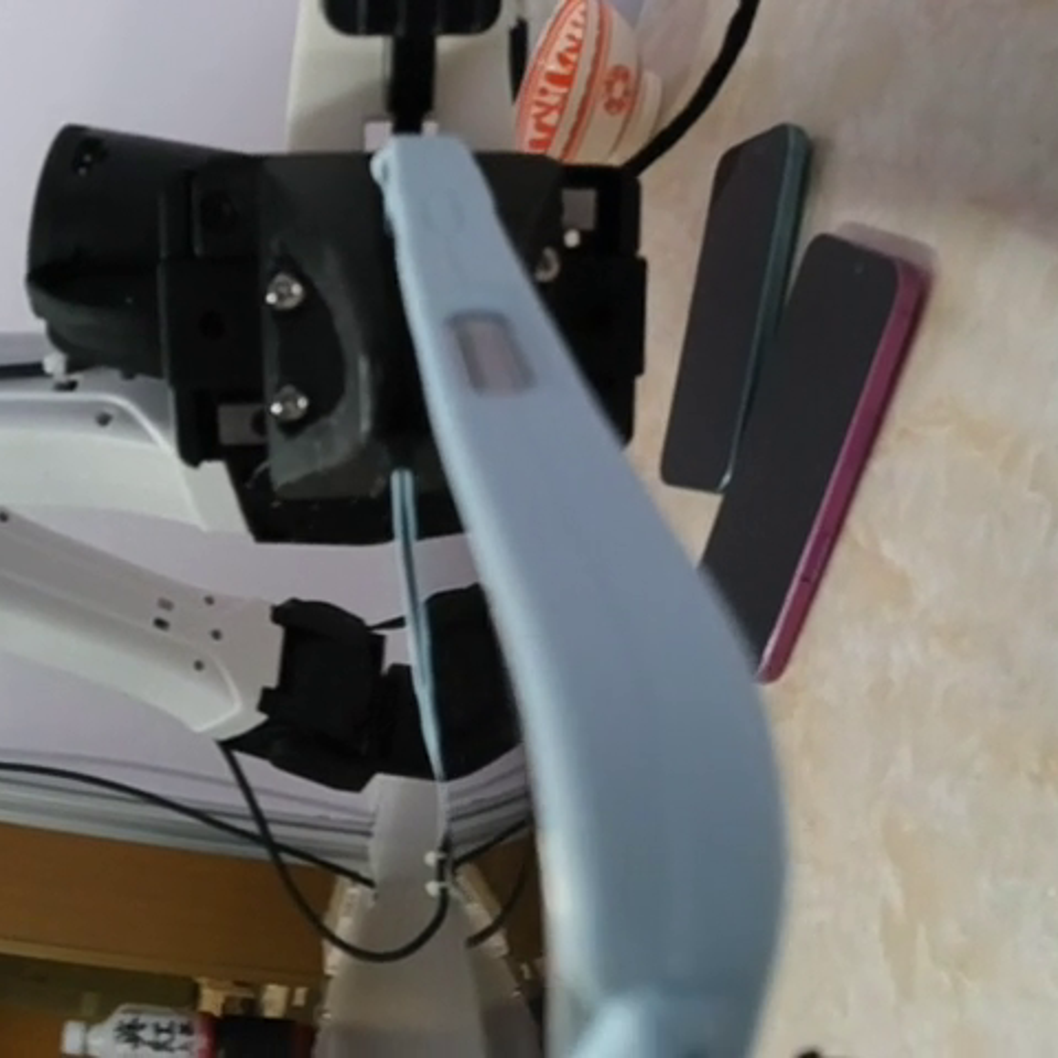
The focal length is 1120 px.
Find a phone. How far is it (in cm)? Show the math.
Pixel: (759, 186)
Endpoints: (701, 491), (770, 131)
Size in the image = sqrt((770 - 701)^2 + (491 - 131)^2) = 367 px
True size: about 14.5 cm
Distance = focal length * true size / size in the image = 1120 * 14.5 / 367 = 44.3 cm
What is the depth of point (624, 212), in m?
0.240
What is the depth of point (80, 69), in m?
0.630
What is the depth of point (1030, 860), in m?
0.245
